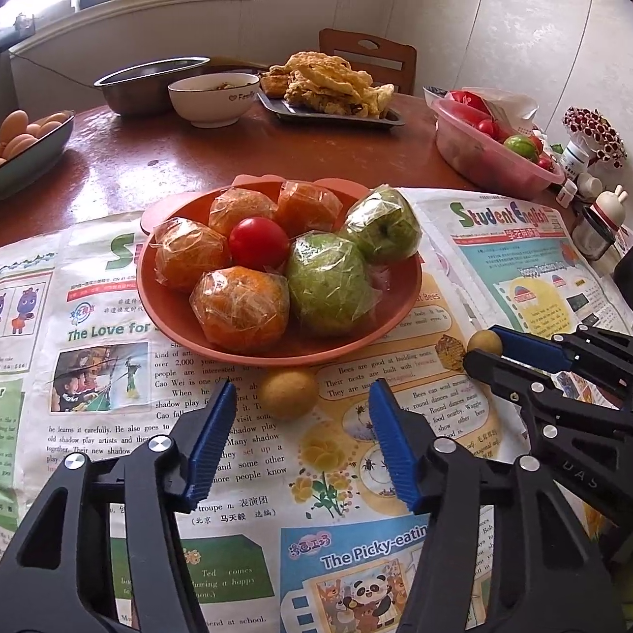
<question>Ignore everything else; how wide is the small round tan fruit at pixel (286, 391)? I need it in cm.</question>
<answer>2.5 cm</answer>
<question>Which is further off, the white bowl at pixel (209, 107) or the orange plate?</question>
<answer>the white bowl</answer>
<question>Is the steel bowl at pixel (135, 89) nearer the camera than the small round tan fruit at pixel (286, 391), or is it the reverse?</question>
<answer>the small round tan fruit</answer>
